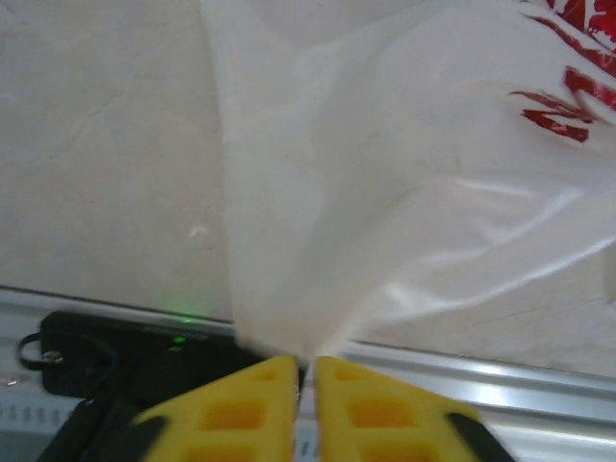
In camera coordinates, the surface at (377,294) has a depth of 27.4 cm.
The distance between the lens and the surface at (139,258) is 26.3 cm.
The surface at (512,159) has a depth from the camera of 24.6 cm.
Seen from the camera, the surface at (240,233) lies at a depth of 25.9 cm.
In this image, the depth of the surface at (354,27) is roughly 22.1 cm.
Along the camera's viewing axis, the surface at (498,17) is 21.9 cm out.
